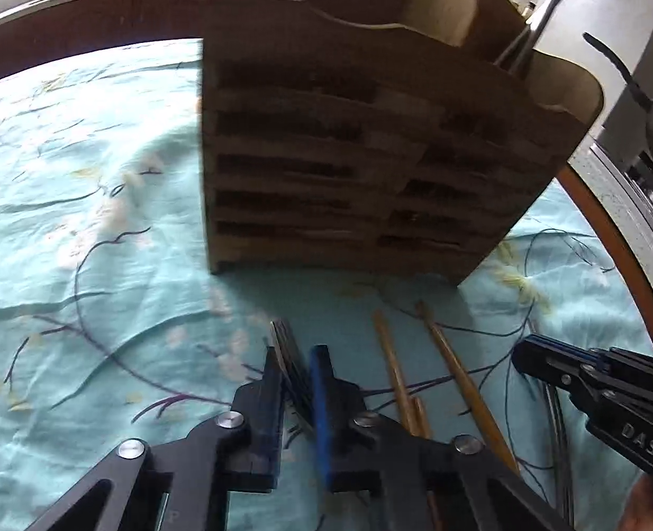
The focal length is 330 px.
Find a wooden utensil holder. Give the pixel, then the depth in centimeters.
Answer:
(343, 133), 10.4 centimeters

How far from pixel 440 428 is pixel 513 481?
0.094 m

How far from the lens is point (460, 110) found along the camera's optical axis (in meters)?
0.098

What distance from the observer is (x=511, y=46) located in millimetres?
125

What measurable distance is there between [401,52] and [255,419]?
0.111 m

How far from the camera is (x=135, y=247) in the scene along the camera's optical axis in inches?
5.81

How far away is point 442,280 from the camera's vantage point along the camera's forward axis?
0.631 feet

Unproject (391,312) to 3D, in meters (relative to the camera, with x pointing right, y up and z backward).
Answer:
(0.034, -0.024, -0.168)

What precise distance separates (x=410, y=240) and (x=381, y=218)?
2.5 cm

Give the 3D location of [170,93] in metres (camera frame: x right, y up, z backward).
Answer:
(-0.137, 0.156, -0.241)

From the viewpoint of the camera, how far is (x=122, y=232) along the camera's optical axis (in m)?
0.149

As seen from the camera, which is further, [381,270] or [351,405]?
[381,270]

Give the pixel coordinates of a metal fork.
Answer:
[291, 366]

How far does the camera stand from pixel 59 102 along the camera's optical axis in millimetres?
207

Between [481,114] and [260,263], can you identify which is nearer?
[481,114]

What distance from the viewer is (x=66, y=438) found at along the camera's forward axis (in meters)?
0.087

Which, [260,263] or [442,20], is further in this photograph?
[260,263]

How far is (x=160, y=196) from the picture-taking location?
17.1cm
